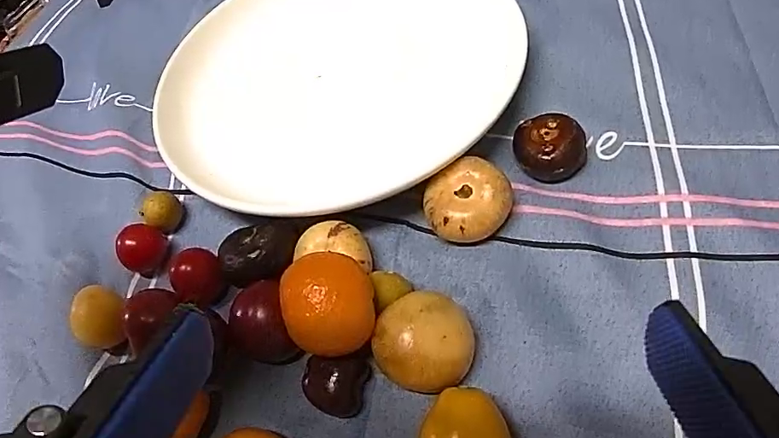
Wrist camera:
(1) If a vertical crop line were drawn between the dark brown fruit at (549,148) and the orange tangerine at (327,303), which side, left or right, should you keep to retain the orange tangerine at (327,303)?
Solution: Left
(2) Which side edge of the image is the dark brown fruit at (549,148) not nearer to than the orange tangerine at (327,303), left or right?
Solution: Left
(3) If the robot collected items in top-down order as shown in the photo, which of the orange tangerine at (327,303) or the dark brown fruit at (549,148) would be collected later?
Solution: The orange tangerine
